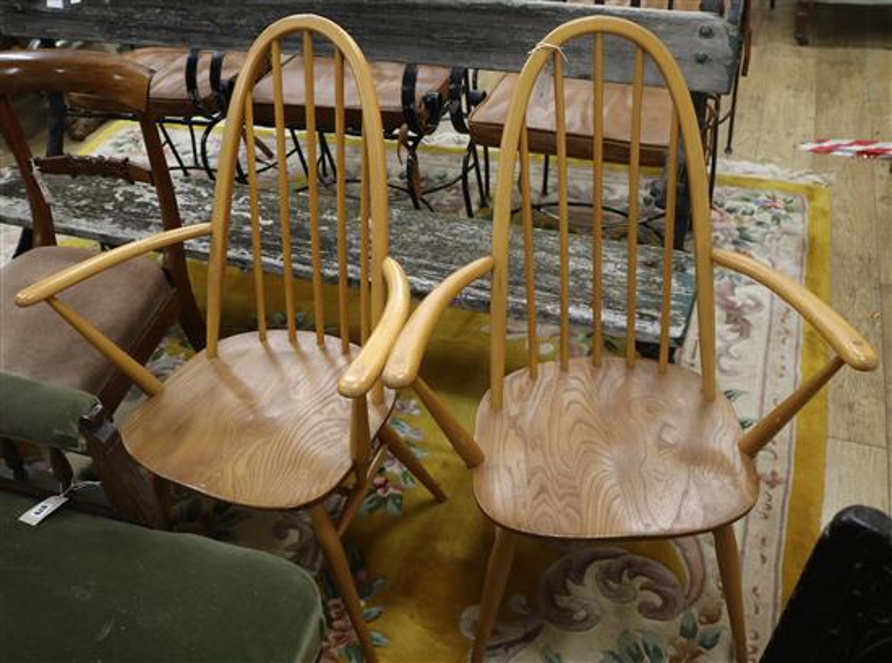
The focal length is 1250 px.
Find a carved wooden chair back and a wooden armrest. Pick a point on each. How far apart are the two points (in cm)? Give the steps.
Carved wooden chair back: at (519, 153), depth ≈ 199.6 cm
Wooden armrest: at (106, 263), depth ≈ 196.0 cm
Gap in the image plane ≈ 67.2 cm
Depth gap = 199.6 - 196.0 = 3.6 cm
Distance = √(gap in the image plane² + depth gap²) = √(67.2² + 3.6²) = 67.3 cm
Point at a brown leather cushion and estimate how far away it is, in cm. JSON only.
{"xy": [579, 119], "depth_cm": 269.6}
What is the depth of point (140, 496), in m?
1.823
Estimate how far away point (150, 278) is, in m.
2.332
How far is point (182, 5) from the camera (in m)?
2.792
